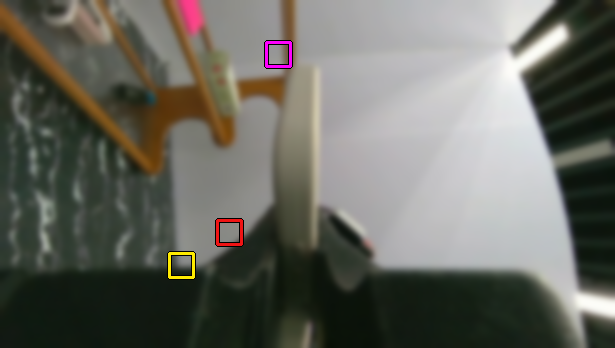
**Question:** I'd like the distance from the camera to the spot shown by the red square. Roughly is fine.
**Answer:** Approx. 760 mm.

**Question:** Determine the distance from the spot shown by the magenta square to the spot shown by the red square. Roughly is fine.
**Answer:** Approx. 484 mm.

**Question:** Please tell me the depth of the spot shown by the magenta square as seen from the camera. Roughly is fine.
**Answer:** Approx. 844 mm.

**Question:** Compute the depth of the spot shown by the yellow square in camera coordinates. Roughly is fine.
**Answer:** Approx. 733 mm.

